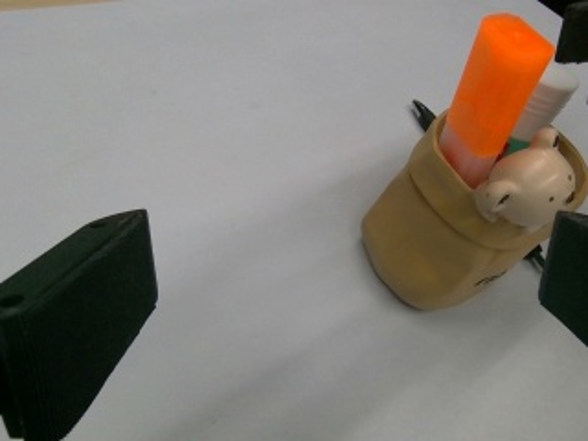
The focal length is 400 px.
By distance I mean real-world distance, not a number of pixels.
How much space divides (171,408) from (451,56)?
13.83 inches

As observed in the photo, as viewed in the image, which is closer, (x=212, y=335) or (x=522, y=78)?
(x=522, y=78)

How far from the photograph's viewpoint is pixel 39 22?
0.283 meters

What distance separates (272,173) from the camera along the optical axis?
0.780 ft

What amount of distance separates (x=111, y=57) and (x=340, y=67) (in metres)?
0.164

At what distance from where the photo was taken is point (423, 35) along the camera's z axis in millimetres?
365

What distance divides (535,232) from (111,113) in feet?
0.771

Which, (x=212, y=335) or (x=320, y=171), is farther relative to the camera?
(x=320, y=171)

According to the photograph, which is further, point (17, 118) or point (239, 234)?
point (17, 118)

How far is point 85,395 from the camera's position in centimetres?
7.0

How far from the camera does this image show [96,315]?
0.072 metres

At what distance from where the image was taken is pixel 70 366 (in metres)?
0.066

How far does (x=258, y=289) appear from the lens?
0.194 m

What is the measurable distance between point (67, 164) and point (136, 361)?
0.116 metres

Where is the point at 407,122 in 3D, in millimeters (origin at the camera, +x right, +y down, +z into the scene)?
(83, -72, 286)

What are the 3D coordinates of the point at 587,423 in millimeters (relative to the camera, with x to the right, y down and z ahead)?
(139, 97, 179)

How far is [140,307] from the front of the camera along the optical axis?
8.7 centimetres

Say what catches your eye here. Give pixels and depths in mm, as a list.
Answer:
- cream bear-head charm (524, 188): 122 mm
